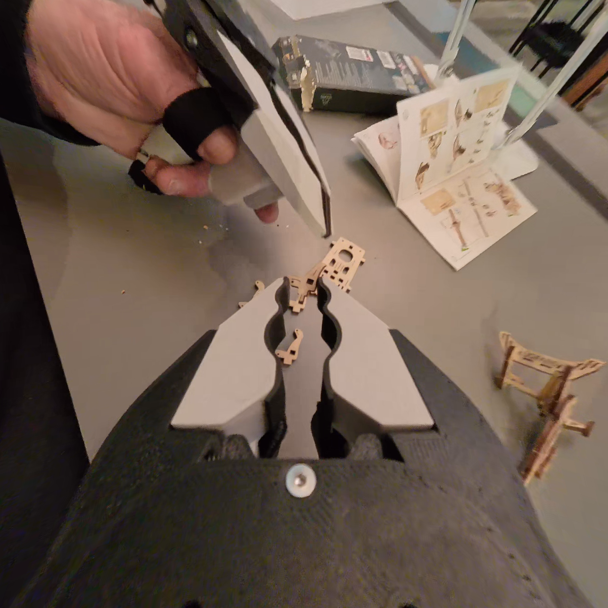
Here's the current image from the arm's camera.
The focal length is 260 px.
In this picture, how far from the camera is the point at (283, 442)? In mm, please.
164
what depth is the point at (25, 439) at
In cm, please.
14.2
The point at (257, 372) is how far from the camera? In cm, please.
7.7
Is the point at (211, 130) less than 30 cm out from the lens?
Yes
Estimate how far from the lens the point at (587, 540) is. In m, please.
0.175
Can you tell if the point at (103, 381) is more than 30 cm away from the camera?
No
